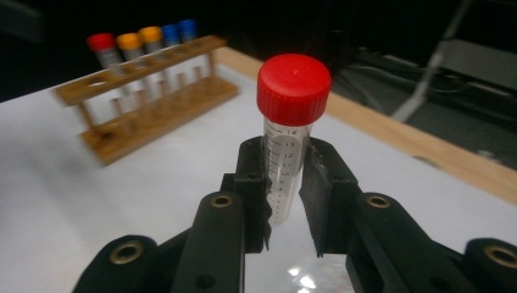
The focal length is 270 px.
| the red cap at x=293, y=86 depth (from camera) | 2.3 inches. |
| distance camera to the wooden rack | 13.8 inches. |
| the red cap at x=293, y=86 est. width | 0.6 inches. |
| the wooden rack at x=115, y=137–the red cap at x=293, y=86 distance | 13.8 inches. |
